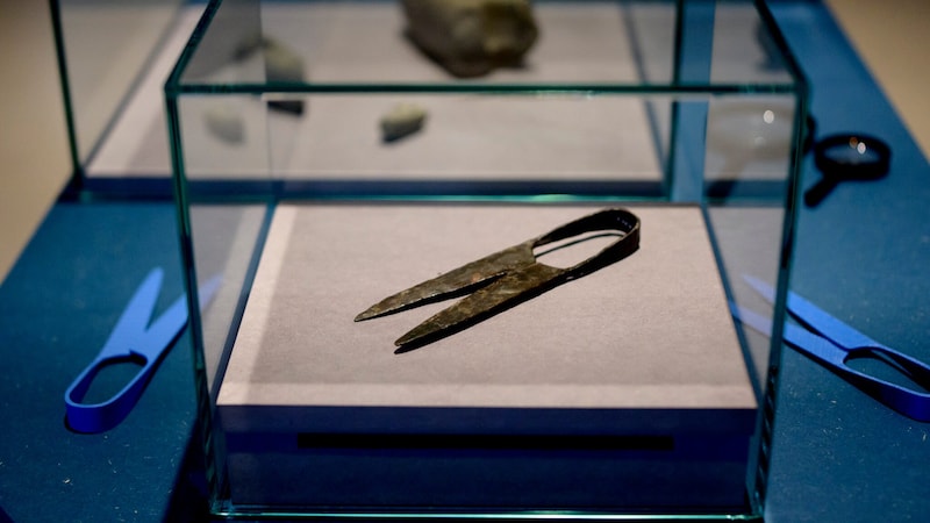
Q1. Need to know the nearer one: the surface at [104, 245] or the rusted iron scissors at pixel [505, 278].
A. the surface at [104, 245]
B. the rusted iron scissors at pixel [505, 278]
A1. B

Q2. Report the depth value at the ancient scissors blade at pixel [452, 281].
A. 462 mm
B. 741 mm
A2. B

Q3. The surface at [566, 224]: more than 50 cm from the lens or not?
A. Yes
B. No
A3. A

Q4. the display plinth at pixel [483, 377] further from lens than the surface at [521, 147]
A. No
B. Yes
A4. A

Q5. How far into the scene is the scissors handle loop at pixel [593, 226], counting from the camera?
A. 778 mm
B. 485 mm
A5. A

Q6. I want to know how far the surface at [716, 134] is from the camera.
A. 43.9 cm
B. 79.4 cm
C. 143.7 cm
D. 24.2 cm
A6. B

